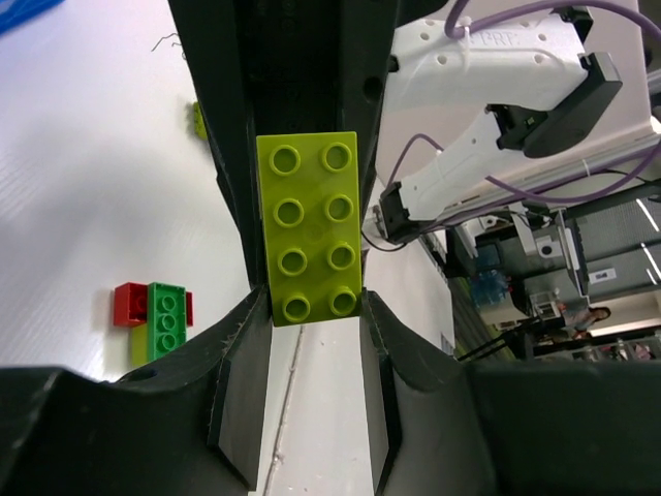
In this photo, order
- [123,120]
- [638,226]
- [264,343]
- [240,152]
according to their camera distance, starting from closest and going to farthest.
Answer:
1. [264,343]
2. [240,152]
3. [123,120]
4. [638,226]

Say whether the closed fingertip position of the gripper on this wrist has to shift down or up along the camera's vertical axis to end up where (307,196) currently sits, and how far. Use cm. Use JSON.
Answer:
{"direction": "up", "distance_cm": 3.5}

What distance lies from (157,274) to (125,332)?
6.2 cm

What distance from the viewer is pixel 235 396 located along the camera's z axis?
3.57 inches

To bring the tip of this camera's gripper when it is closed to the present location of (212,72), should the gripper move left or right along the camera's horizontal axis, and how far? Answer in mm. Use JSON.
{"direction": "left", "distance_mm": 38}

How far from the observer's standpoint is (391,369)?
77mm

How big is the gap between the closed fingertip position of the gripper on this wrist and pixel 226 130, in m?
0.072

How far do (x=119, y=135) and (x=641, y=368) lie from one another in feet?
1.418

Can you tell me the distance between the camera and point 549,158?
0.794 metres

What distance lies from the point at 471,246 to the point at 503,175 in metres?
1.091

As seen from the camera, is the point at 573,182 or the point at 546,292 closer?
the point at 573,182

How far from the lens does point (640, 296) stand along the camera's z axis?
16.044 feet

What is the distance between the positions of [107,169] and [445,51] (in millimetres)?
301

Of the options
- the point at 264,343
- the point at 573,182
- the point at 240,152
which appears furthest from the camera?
the point at 573,182

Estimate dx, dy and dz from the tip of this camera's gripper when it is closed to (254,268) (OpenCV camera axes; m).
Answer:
(-0.026, -0.011, 0.015)

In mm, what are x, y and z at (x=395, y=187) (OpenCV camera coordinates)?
(94, -95, 628)

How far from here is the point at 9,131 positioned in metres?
0.298

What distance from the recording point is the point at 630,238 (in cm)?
456.0

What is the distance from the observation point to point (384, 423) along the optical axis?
78mm

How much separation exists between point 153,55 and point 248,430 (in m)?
0.474

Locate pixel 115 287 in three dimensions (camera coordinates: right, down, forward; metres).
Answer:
(-0.180, 0.032, 0.331)

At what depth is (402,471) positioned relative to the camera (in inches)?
2.81

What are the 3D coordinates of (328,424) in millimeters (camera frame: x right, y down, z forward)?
(-7, 223, 513)

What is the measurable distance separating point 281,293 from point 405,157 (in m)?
0.847

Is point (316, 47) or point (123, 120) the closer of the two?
point (316, 47)

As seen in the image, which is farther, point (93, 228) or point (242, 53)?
point (93, 228)

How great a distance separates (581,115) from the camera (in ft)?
1.218
